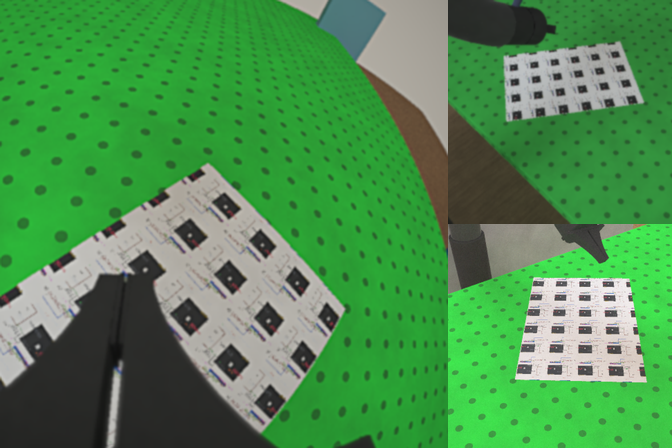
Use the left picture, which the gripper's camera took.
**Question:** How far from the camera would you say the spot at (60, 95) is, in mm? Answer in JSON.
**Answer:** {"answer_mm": 257}

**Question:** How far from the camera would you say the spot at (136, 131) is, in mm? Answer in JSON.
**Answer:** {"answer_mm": 272}

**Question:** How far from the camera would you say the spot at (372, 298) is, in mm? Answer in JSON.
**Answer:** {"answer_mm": 293}

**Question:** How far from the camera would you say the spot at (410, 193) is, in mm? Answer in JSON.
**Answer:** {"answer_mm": 462}

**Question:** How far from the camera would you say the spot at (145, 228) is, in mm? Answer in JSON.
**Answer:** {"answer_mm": 224}

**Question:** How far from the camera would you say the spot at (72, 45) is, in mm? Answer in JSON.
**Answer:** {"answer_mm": 312}

